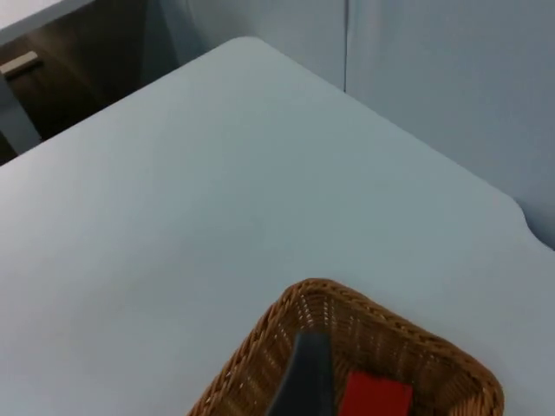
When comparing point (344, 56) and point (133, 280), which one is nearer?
point (133, 280)

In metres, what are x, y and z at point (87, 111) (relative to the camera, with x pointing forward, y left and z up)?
(1.823, 0.648, 0.383)

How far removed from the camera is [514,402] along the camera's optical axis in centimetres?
45.9

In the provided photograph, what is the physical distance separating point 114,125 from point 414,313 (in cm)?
46.9

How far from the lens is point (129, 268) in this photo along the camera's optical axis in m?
0.577

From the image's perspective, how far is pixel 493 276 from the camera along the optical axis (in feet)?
1.756

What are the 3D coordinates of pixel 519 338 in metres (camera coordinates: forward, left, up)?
(0.493, -0.224, -0.107)

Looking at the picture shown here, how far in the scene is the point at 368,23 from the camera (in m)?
0.611

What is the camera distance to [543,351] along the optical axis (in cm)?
48.4

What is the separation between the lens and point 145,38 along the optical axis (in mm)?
1191

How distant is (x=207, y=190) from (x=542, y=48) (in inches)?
14.85

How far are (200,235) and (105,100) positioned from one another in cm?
137.4

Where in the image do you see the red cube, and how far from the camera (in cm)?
[374, 397], 41.0 cm

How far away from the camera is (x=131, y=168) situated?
2.205 feet

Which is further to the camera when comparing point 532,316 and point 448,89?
point 448,89

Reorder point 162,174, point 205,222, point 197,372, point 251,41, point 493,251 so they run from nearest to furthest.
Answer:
point 197,372 < point 493,251 < point 205,222 < point 162,174 < point 251,41

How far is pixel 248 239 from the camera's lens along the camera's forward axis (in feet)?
1.928

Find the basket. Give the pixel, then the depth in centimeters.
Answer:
(261, 347), 44.2 centimeters

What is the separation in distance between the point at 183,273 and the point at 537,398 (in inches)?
14.00
